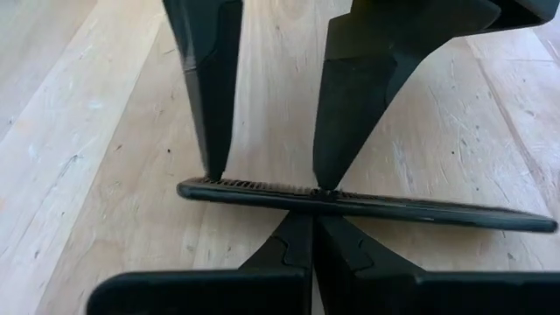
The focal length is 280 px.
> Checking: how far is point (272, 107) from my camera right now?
152 mm
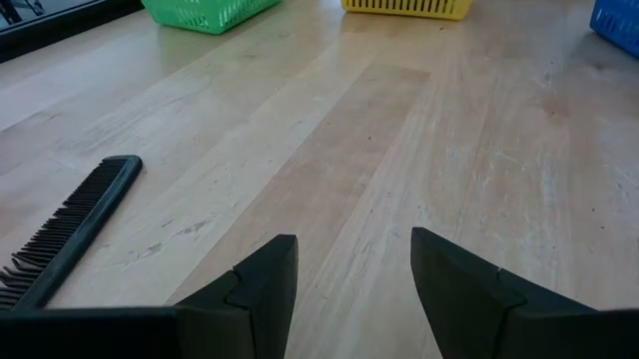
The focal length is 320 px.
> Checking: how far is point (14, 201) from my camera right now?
167 mm
